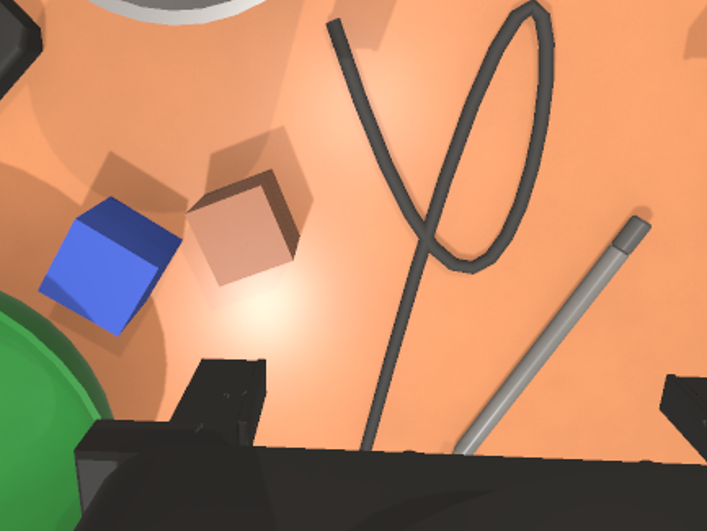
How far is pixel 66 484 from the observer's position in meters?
0.275

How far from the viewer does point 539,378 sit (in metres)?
0.272

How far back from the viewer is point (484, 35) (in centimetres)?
22.2

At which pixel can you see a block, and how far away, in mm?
(244, 227), 217 mm

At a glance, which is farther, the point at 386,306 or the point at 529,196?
the point at 386,306

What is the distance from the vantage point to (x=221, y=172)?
0.787 ft

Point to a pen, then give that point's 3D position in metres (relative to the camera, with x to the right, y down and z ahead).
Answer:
(554, 334), at (0.084, 0.029, 0.255)

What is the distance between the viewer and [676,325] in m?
0.263

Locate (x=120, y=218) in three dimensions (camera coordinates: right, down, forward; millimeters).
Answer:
(-91, -18, 232)

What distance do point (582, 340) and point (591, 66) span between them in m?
0.114

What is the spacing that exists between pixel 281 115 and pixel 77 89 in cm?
7.9

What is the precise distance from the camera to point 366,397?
0.905ft

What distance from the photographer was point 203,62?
0.225 metres

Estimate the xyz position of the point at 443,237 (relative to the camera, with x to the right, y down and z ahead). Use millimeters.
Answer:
(37, -11, 249)

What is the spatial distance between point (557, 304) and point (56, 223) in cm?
21.4

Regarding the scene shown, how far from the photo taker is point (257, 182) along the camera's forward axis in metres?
0.221

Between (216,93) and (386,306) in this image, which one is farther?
(386,306)

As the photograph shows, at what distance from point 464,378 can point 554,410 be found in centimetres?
4.5
